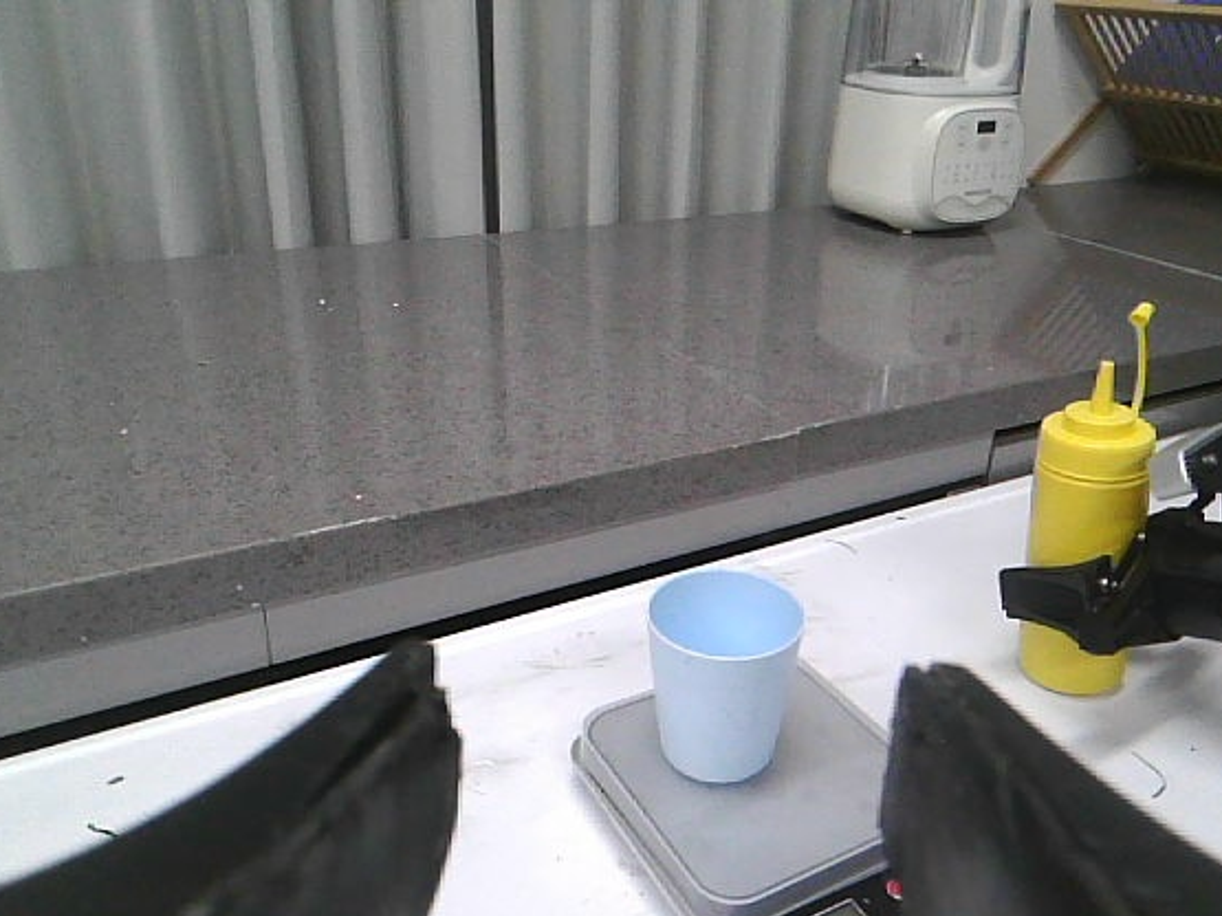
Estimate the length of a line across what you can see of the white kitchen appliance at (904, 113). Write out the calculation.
Physical size ≈ 22.2 cm
Endpoints: (837, 111), (1019, 117)
Size in the image = √((1019 − 837)² + (117 − 111)²) = 182 px
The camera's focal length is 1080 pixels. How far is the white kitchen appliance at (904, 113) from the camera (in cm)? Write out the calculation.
Depth = focal length × physical size ÷ size in the image = 1080 × 22.2 ÷ 182 = 131.7 cm
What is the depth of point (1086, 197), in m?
1.643
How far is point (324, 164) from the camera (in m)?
1.172
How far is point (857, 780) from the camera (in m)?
0.534
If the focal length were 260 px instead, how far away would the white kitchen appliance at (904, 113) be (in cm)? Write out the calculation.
Depth = focal length × physical size ÷ size in the image = 260 × 22.2 ÷ 182 = 31.7 cm
